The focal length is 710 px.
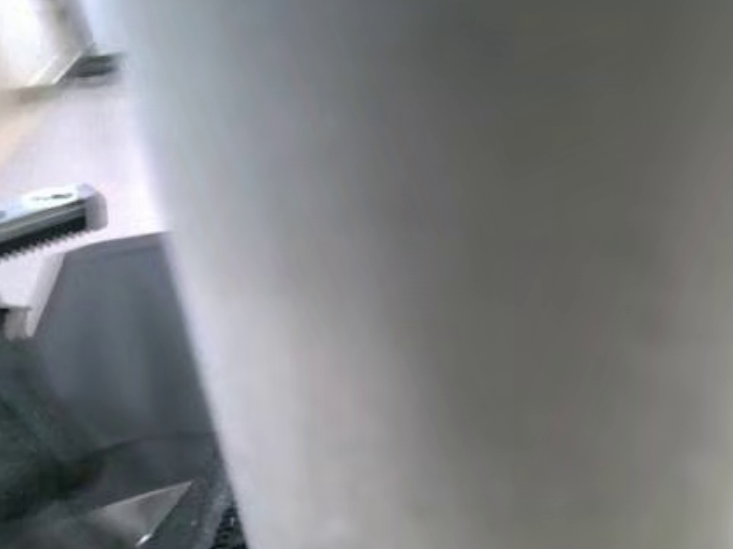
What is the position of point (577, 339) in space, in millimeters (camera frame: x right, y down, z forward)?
(14, 4, 45)

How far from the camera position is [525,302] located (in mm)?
44

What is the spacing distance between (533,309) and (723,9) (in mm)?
19

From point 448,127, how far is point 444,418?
0.020 meters

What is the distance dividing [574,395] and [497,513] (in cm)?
1.2

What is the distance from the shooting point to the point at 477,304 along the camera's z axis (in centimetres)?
4.4

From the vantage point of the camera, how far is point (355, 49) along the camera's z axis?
0.130 feet

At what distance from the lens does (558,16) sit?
1.46 inches

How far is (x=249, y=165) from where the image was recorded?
45 mm

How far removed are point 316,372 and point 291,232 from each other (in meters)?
0.011

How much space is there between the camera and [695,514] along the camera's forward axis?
0.052m

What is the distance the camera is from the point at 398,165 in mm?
42

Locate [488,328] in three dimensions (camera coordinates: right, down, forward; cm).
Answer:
(0.8, 0.3, 4.5)

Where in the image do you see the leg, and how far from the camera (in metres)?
(525, 290), 0.044 metres

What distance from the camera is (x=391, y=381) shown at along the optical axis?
4.8 centimetres
